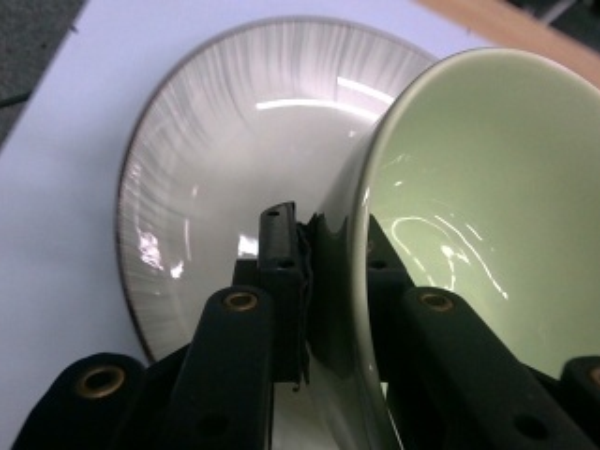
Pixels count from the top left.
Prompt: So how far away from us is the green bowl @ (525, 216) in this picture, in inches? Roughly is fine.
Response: 6 inches.

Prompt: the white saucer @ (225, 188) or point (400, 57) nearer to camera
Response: The white saucer @ (225, 188).

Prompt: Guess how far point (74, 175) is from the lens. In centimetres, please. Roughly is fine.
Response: 13 centimetres.

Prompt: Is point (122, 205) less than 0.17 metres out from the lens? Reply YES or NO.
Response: YES.

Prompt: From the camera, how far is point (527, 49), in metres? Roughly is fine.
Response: 0.32 metres.

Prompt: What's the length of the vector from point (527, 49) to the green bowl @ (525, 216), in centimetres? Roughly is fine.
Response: 23 centimetres.

